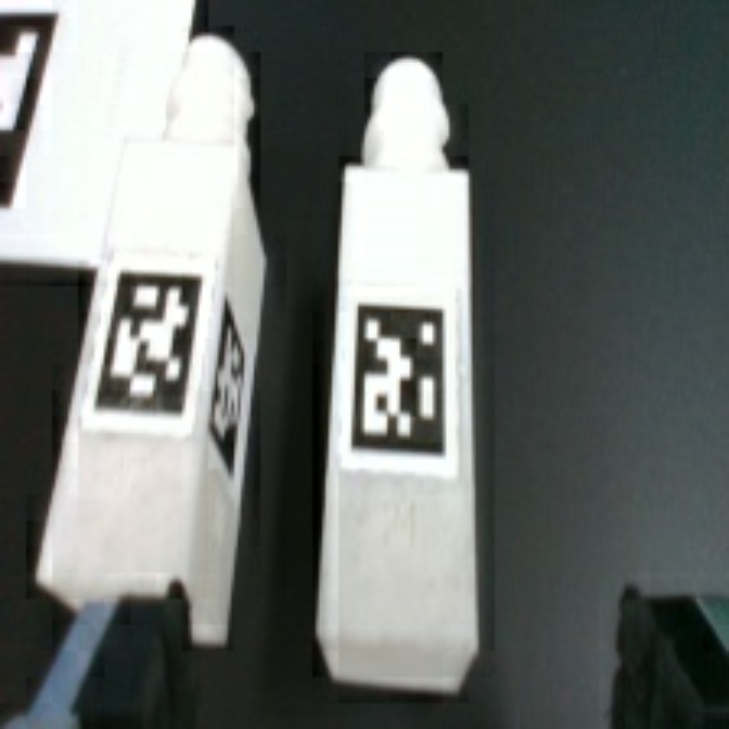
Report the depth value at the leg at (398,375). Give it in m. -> 0.110 meters
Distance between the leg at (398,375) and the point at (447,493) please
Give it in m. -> 0.018 meters
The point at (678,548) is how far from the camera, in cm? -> 12.9 centimeters
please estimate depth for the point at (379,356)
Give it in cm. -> 11.2 centimeters
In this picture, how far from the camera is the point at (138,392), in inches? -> 4.4 inches
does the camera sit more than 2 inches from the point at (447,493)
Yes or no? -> yes
